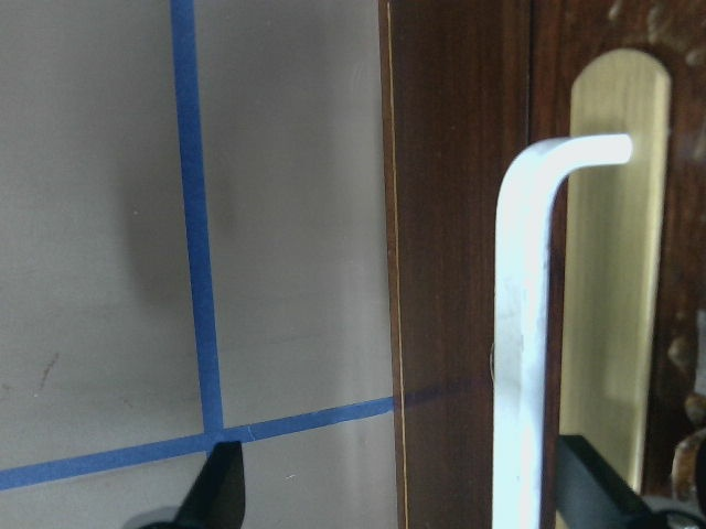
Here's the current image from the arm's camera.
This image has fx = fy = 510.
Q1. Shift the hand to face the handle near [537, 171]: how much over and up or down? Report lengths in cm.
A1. To aim the arm at the handle near [537, 171], jog it 3.2 centimeters right and 8.4 centimeters up.

